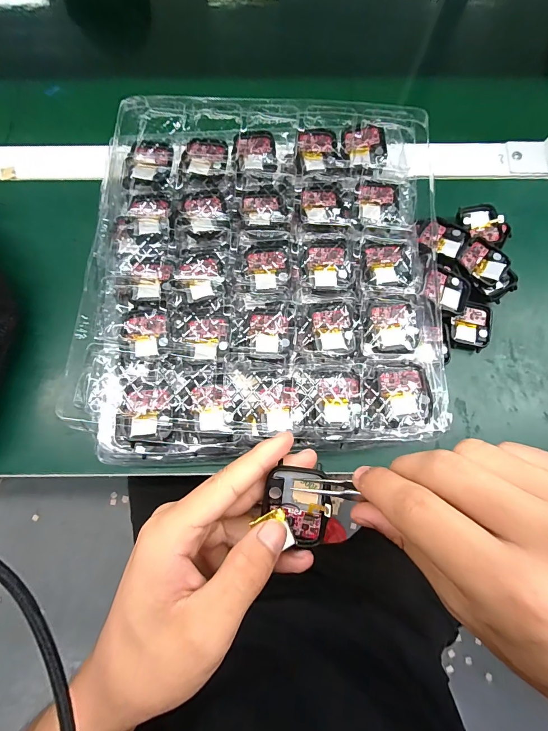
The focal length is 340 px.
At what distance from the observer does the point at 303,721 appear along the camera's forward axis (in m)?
0.247

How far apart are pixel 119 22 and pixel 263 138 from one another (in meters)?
0.870

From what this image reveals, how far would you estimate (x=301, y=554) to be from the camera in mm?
195

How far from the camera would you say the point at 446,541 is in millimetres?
129

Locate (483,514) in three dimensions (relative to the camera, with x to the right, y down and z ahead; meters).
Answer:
(0.080, 0.057, 0.131)

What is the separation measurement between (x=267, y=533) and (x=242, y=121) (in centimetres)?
32.6

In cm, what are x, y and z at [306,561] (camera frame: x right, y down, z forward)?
(1.8, 11.0, 19.4)

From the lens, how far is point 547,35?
97.1 centimetres

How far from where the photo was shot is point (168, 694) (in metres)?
0.155

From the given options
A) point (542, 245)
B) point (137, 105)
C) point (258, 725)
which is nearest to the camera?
point (258, 725)

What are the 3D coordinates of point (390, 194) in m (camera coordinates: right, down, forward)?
(0.099, -0.145, 0.293)

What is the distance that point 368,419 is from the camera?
0.798ft

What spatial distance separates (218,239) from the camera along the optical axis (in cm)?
28.3

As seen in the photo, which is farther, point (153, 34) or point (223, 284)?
point (153, 34)

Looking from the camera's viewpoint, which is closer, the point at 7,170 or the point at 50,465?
the point at 50,465

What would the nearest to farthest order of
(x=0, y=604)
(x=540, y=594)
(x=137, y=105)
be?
(x=540, y=594), (x=137, y=105), (x=0, y=604)

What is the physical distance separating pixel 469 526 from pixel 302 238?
0.230 metres

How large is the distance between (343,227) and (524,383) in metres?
0.223

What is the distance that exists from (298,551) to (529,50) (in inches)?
59.24

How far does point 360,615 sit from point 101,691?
291mm

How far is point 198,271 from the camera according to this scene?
27.7 centimetres

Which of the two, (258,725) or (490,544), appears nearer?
(490,544)

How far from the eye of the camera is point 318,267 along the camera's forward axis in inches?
11.26
